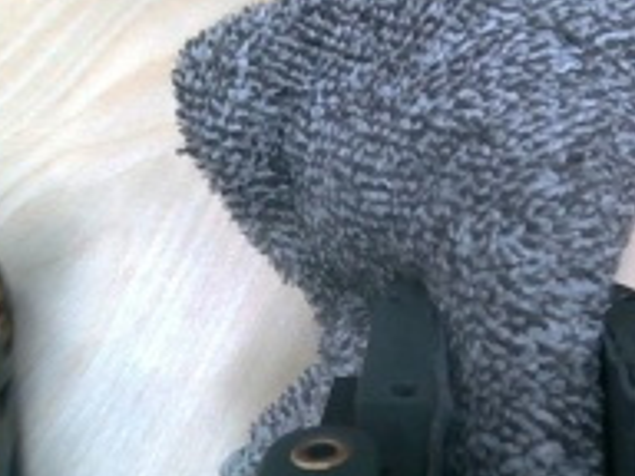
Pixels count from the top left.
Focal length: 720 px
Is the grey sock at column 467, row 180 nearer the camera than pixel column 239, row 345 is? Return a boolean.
true

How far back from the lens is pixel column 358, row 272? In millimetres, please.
It's roughly 101 millimetres from the lens.

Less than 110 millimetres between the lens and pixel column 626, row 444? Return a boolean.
true

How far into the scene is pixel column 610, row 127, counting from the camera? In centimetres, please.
It's roughly 8.1 centimetres from the lens.

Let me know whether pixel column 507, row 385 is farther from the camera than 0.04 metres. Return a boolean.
true

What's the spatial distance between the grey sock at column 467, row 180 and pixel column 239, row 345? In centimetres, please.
I'd say 10.0 centimetres.

